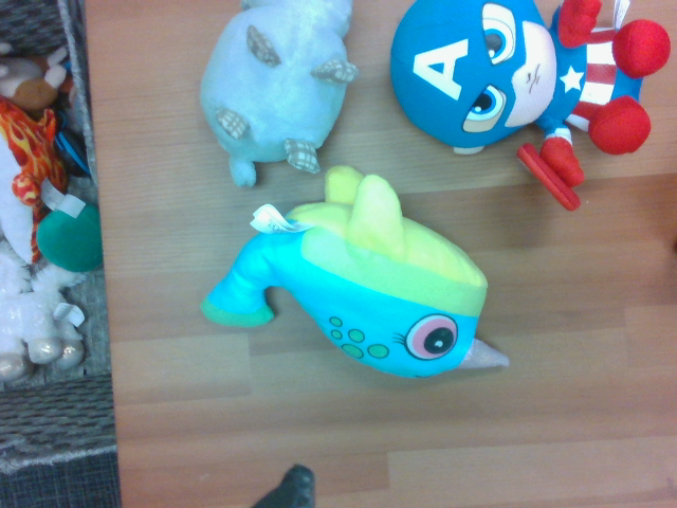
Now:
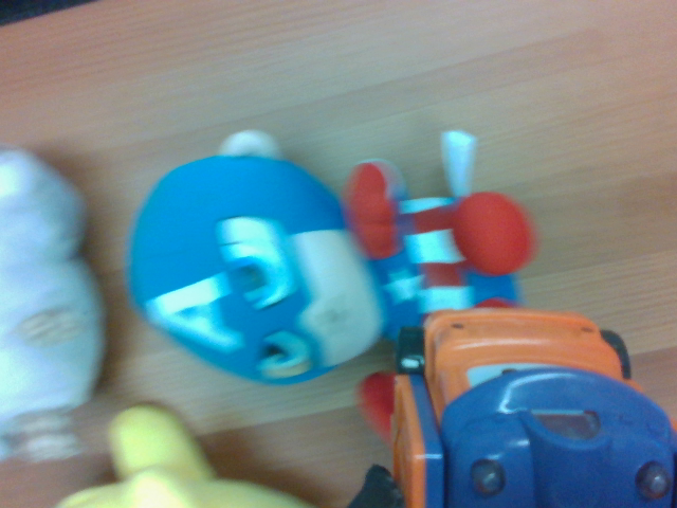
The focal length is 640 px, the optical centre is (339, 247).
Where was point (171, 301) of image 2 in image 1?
[433, 57]
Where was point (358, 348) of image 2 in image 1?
[536, 112]
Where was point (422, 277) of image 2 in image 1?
[586, 74]
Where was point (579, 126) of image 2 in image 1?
out of view
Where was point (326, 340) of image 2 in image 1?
[523, 97]
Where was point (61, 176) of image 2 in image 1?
out of view
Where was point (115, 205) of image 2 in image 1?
[359, 22]
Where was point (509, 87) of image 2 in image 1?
out of view
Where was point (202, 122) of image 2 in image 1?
out of view
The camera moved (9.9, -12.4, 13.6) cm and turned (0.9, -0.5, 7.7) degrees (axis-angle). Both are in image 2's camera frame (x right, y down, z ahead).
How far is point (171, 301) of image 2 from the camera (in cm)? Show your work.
In image 1: (433, 57)
Lens distortion: small
With the camera's turn undone = (433, 57) rotated by (-0.9, 0.5, -7.7) degrees = (413, 56)
Parallax in y = 56 − 301 = -245 px
Pixels from centre = 56 − 247 = -191 px
Depth = (focal length × move down − pixels from centre × move ahead) / parallax = (640 × (-12.4) − (-191) × 13.6) / (-245) = (-7936 − (-2597.6)) / (-245) = -5338.4 / (-245) = 21.8 cm
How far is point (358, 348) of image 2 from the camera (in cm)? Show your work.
In image 1: (536, 112)
Lens distortion: small
With the camera's turn undone = (536, 112) rotated by (-0.9, 0.5, -7.7) degrees = (522, 97)
Parallax in y = 97 − 348 = -251 px
Pixels from centre = 97 − 247 = -150 px
Depth = (focal length × move down − pixels from centre × move ahead) / parallax = (640 × (-12.4) − (-150) × 13.6) / (-251) = (-7936 − (-2040)) / (-251) = -5896 / (-251) = 23.5 cm
